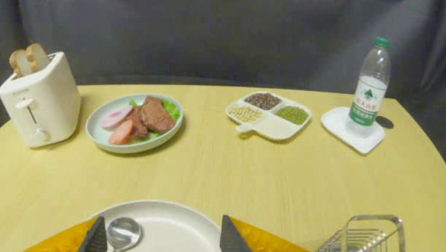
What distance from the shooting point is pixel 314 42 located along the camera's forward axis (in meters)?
0.622

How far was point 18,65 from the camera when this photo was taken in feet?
1.236

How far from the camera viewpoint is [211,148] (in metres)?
0.447

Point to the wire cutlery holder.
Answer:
(371, 240)

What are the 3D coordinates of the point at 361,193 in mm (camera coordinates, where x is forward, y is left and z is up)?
(341, -241, -123)

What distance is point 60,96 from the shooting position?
424mm

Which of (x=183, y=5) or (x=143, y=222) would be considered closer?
(x=143, y=222)

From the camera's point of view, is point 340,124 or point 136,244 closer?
point 136,244

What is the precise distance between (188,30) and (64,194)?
1.925 ft

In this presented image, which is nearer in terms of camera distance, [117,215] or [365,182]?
[117,215]

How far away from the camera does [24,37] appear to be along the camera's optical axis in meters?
0.646

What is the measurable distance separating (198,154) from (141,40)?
0.491 metres

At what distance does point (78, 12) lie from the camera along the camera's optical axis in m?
0.611

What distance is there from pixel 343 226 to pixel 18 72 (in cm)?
70.7

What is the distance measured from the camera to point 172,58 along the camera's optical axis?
0.716 metres

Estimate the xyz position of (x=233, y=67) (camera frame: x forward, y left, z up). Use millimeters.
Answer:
(715, -37, 201)

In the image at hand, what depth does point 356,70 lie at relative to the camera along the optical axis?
2.118ft

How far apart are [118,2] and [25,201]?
26.36 inches

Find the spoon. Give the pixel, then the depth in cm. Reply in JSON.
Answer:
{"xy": [125, 233], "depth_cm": 25.6}
